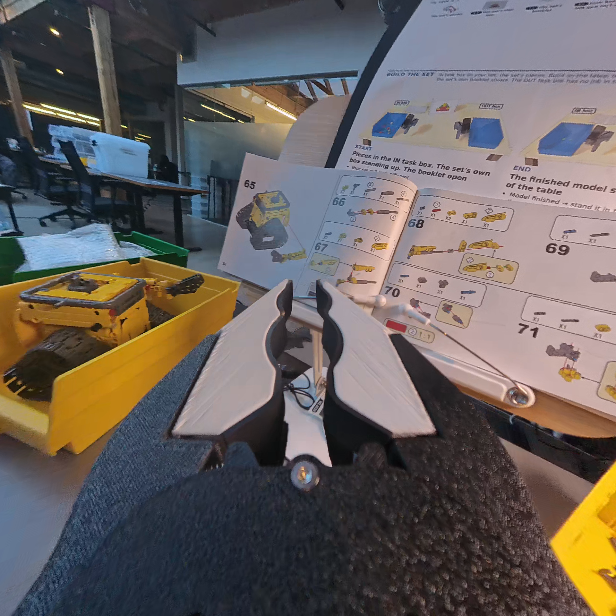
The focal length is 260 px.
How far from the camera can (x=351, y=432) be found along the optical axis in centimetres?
7.1

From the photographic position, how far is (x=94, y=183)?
2.894m

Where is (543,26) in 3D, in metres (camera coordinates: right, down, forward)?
(0.198, -0.236, 0.217)

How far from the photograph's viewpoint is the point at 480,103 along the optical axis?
0.214 metres

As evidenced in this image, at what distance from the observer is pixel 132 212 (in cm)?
329.7

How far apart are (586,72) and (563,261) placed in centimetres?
14.7

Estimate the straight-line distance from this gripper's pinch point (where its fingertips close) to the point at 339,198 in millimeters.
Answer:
119

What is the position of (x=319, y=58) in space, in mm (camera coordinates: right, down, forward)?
(157, -3343, 3468)

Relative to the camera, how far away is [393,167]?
9.19 inches

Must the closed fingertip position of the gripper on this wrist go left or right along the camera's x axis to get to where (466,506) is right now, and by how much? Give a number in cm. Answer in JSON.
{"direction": "right", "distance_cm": 3.1}

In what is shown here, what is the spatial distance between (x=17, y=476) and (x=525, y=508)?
36.3cm

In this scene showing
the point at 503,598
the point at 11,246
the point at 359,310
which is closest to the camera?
the point at 503,598

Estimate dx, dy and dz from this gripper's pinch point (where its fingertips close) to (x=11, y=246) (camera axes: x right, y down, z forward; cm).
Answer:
(-55.1, -9.9, 32.8)

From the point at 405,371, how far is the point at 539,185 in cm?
21.0

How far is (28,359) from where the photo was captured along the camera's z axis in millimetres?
274

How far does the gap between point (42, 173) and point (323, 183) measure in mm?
4598

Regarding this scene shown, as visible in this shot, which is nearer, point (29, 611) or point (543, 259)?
point (29, 611)

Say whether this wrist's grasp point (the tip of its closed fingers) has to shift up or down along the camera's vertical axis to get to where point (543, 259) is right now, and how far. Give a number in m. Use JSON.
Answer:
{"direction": "up", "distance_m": 0.019}

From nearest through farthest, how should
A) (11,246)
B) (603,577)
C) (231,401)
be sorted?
1. (231,401)
2. (603,577)
3. (11,246)

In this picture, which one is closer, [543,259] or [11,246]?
[543,259]

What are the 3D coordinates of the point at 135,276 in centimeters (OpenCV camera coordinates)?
(-32.0, -5.9, 48.1)

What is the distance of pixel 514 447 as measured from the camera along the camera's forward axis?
0.339 metres

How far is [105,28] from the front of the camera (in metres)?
3.716

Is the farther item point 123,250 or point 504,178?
point 123,250

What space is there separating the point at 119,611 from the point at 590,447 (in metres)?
0.657

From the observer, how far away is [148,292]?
36.3 cm
